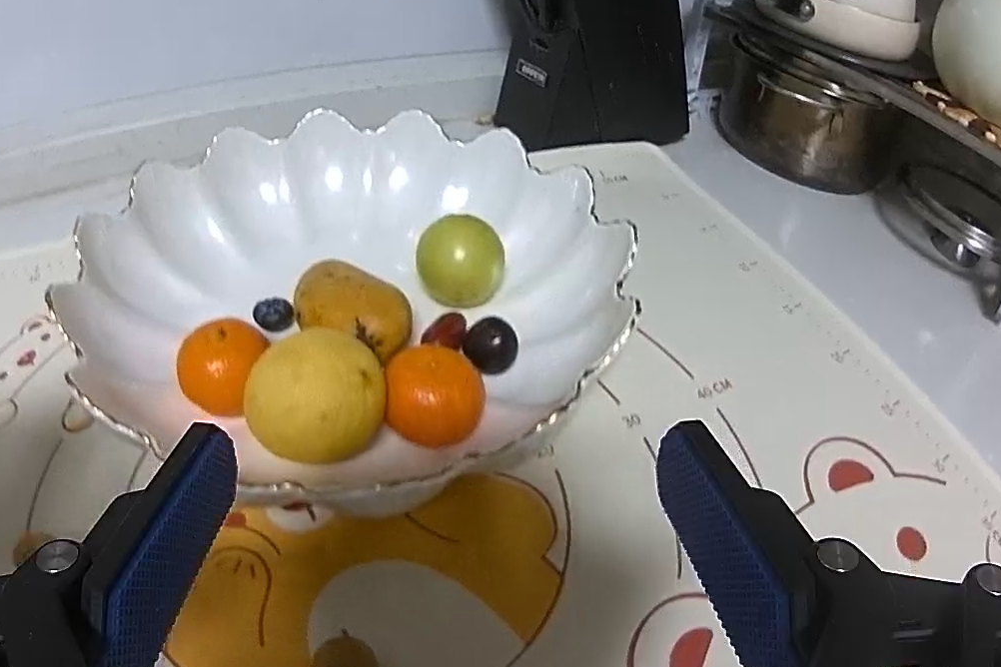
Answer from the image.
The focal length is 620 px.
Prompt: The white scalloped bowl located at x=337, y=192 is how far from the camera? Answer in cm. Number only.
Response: 39.2

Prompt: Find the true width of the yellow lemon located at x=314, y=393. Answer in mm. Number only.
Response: 56

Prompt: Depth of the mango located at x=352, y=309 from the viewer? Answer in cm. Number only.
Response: 28.4

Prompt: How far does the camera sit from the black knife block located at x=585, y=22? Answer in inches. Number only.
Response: 17.3

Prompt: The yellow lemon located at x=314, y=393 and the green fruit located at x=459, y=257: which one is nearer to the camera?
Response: yellow lemon

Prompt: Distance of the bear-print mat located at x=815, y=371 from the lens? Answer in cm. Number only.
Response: 31.5

